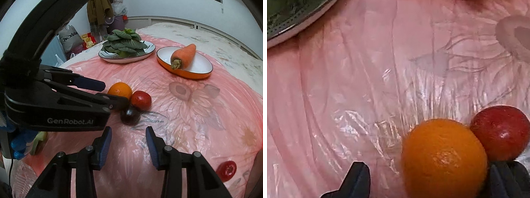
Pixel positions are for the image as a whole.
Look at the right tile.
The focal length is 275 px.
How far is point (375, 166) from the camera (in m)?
0.135
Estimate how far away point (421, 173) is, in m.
0.114
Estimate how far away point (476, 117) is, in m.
0.139
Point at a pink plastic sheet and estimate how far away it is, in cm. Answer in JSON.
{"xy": [291, 108], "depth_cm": 14.8}
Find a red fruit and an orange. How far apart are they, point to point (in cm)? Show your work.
Red fruit: at (500, 131), depth ≈ 13.0 cm
Orange: at (444, 165), depth ≈ 11.2 cm
Offset across the image ≈ 3.1 cm
Depth offset = 13.0 − 11.2 = 1.8 cm
Total distance = √(offset across the image² + depth offset²) = √(3.1² + 1.8²) = 3.6 cm
